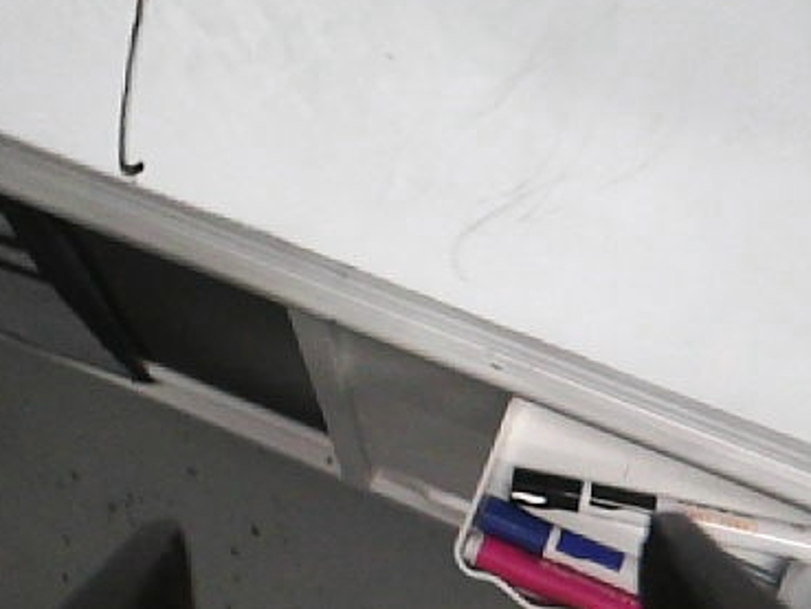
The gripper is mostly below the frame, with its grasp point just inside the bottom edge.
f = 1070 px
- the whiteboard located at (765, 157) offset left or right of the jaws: 96 mm right
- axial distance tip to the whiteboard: 184 mm
